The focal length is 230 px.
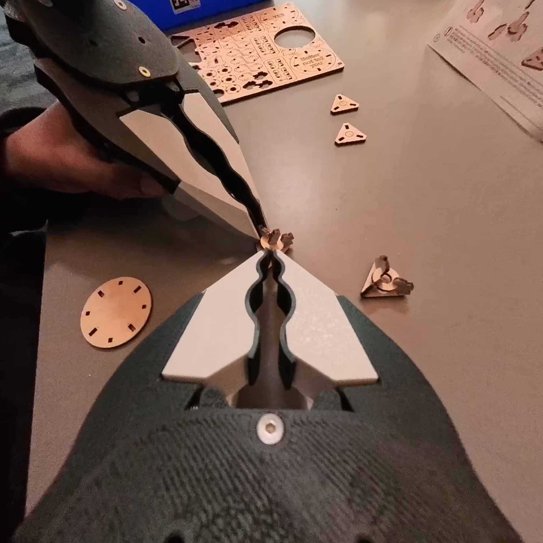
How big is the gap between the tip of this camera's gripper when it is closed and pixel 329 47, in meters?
0.295

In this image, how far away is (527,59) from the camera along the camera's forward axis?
201mm

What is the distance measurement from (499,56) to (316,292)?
316mm

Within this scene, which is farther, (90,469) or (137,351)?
(137,351)

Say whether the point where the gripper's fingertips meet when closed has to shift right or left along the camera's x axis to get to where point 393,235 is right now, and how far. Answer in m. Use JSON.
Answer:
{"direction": "right", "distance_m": 0.095}

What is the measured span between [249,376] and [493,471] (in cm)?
14.9

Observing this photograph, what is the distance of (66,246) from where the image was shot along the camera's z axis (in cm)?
19.9

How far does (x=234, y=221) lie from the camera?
15.2 centimetres

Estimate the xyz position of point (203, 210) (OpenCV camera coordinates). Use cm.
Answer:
(-4.3, -3.8, 14.4)

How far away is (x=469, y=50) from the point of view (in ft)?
0.774

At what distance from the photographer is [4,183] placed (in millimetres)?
174

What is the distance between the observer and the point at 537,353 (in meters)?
0.138

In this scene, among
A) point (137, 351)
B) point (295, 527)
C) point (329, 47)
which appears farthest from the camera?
point (329, 47)

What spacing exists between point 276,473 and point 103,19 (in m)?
0.207

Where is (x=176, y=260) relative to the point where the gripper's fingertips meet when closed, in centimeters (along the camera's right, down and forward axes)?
(-7.7, 0.6, 3.2)

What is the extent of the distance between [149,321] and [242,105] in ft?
0.808

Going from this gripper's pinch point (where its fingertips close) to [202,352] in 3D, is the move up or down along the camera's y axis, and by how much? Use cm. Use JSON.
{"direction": "down", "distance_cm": 4.0}

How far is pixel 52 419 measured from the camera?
146 mm

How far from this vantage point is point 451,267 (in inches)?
6.43

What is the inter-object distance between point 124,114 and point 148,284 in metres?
0.111

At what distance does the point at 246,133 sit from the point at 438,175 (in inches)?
7.28

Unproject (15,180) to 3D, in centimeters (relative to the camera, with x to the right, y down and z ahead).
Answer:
(-19.6, -7.0, 17.5)

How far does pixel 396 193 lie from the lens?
7.57 inches

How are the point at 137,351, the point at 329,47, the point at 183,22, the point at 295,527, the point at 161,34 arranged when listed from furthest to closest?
the point at 183,22, the point at 329,47, the point at 161,34, the point at 137,351, the point at 295,527

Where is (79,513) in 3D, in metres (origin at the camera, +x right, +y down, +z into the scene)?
(-0.033, 0.041, 0.039)

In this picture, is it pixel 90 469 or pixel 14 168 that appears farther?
pixel 14 168

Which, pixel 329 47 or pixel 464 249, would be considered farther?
pixel 329 47
